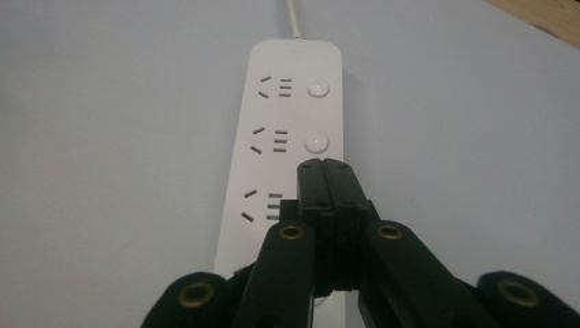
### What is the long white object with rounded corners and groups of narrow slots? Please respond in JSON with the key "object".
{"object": "power strip"}

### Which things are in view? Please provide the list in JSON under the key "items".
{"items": ["power strip", "power cord", "black gripper", "pale surface"]}

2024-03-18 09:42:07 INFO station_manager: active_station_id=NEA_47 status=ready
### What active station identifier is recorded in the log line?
NEA_47

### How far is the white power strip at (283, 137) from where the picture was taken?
I'd estimate 179 mm.

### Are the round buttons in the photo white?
Yes, they are white.

